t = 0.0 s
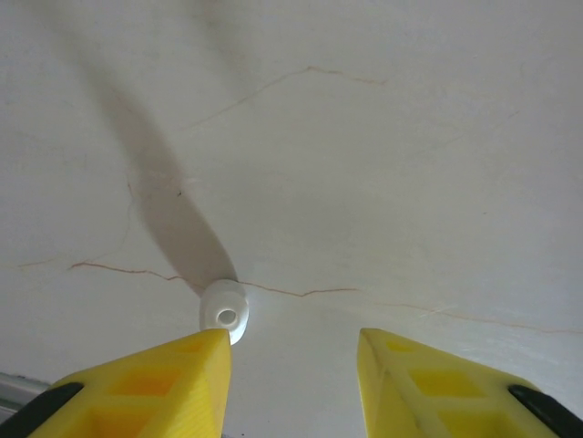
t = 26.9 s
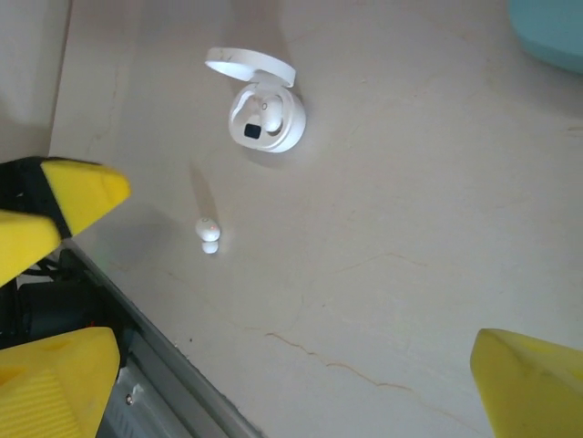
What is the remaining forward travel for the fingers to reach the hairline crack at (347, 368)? 0.069 m
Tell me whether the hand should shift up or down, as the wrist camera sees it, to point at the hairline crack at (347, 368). down
